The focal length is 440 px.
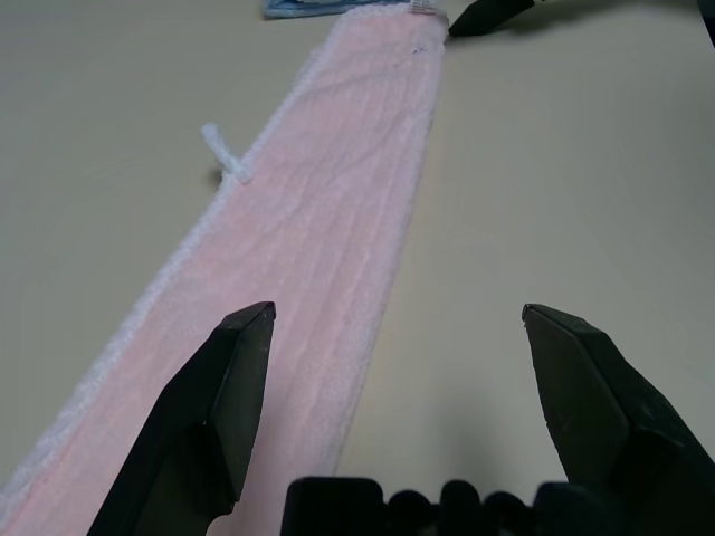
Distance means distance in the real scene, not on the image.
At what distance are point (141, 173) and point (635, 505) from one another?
33.0cm

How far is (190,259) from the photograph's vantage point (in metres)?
0.235

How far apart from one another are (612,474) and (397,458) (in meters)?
0.104

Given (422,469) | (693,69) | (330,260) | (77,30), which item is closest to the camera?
(422,469)

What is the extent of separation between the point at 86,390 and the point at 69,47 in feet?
1.535

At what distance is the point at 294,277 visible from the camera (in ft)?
0.724

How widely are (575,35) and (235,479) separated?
0.436 metres

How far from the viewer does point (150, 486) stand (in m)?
0.063

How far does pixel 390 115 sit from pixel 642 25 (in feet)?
0.808

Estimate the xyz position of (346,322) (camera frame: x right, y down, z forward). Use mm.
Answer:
(-5, 23, 203)

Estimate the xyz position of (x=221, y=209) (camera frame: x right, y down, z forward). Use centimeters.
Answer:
(-8.2, -3.9, 26.6)

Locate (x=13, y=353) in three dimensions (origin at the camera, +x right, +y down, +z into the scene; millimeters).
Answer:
(-175, 41, 221)

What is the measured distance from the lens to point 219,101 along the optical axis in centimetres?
36.8

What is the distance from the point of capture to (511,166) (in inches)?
10.71

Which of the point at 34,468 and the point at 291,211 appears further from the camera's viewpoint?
the point at 291,211

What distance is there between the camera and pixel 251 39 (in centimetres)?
44.5

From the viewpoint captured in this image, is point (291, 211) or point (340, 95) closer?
point (291, 211)

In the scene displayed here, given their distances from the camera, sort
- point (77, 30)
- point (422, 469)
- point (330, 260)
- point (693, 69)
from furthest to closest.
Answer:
point (77, 30) > point (693, 69) > point (330, 260) > point (422, 469)

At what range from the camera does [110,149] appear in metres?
0.338

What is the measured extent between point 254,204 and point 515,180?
0.515 feet

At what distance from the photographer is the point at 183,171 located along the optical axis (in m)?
0.308

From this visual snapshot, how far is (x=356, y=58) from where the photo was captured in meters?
0.393

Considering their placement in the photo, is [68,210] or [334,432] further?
[68,210]
